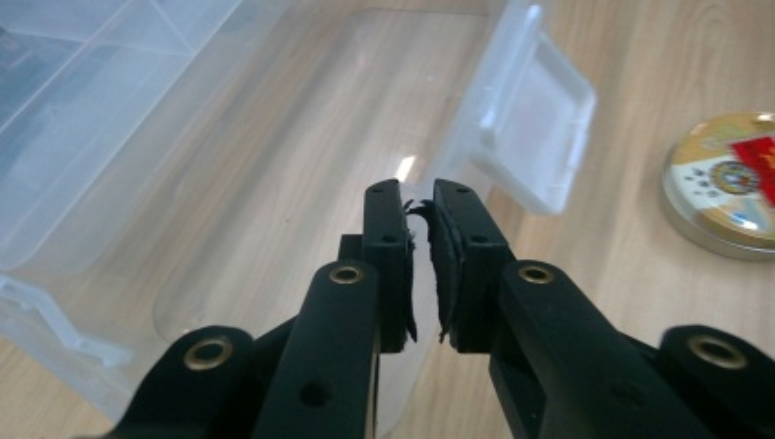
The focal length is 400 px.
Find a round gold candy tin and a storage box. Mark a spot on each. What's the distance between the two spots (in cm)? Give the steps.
Round gold candy tin: at (719, 169), depth ≈ 18.3 cm
Storage box: at (209, 121), depth ≈ 32.7 cm
Difference in the image plane ≈ 30.8 cm
Depth difference = 32.7 - 18.3 = 14.4 cm
Distance = √(difference in the image plane² + depth difference²) = √(30.8² + 14.4²) = 34.0 cm
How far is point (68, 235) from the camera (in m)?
0.306
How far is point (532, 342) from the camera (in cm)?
6.5
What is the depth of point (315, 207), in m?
0.259
